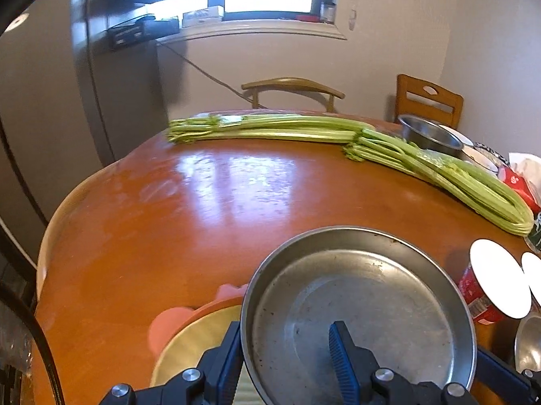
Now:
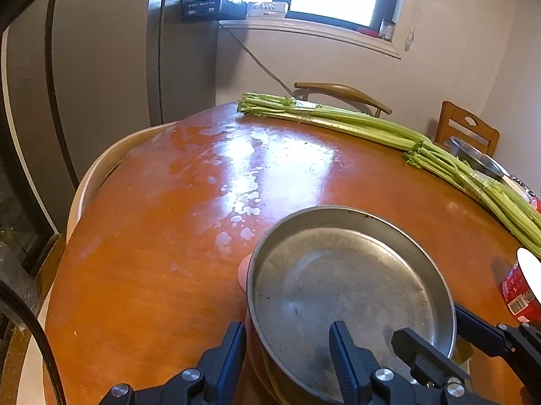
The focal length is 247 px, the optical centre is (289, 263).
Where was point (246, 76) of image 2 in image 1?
[192, 89]
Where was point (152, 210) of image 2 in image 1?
[91, 277]
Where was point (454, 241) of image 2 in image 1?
hidden
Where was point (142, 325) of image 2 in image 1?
[96, 385]
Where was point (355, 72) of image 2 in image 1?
[301, 62]
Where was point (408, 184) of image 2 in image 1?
[343, 185]
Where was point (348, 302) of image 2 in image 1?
hidden
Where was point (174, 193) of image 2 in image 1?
[106, 256]
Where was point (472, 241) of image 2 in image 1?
[421, 238]
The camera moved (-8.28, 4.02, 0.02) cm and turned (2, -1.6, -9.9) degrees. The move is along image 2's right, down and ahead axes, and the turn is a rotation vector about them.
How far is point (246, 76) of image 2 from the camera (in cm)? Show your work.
In image 1: (192, 89)
Lens distortion: too large to triangulate
Estimated depth ≈ 97.6 cm
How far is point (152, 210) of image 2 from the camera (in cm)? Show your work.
In image 1: (91, 277)
Lens distortion: too large to triangulate
Estimated depth ≈ 22.6 cm
